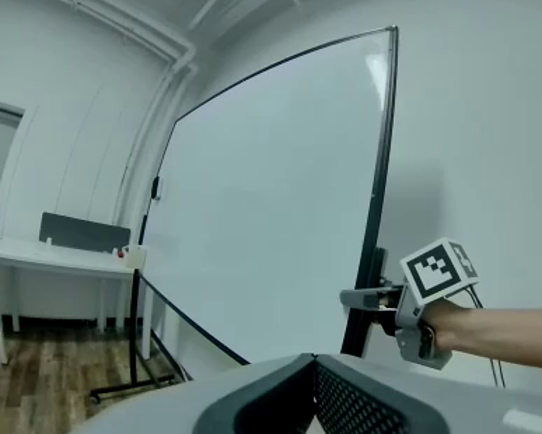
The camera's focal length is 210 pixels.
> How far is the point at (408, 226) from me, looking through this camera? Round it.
Around 23 inches.
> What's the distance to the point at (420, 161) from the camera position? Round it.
It's 24 inches away.
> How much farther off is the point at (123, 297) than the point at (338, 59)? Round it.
The point at (123, 297) sits 54 inches further back.
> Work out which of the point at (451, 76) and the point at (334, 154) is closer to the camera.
That would be the point at (334, 154).
